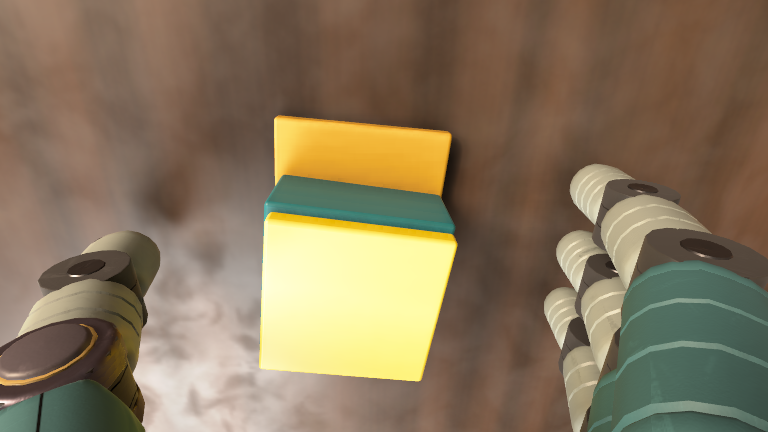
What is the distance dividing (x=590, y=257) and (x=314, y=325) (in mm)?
131

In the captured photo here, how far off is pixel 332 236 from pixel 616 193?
0.115 metres

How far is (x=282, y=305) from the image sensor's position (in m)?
0.171

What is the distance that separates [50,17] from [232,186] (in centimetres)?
10.6

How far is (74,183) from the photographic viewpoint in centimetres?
20.2

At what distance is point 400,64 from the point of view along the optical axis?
0.612ft

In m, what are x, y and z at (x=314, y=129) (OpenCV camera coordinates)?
(-0.035, -0.043, 0.189)

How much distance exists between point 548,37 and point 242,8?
0.145 m

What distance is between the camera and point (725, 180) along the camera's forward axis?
0.724ft

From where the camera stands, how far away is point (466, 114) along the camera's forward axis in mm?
198

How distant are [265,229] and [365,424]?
20.6 centimetres

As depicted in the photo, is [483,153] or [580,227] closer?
[483,153]

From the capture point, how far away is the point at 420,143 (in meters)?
0.195

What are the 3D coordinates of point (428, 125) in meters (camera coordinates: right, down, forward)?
(0.023, -0.047, 0.199)

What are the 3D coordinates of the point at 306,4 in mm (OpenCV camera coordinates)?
(-35, -97, 174)

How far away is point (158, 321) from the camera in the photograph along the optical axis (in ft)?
0.792

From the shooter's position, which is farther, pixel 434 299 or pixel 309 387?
pixel 309 387

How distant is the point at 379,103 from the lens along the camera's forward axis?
193 millimetres

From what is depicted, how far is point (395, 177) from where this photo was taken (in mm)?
202

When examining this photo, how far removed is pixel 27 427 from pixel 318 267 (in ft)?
0.318

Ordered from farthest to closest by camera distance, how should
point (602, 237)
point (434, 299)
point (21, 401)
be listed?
point (434, 299)
point (602, 237)
point (21, 401)

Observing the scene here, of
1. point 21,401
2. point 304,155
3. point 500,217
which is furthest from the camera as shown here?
point 500,217

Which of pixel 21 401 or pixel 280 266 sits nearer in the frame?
pixel 21 401
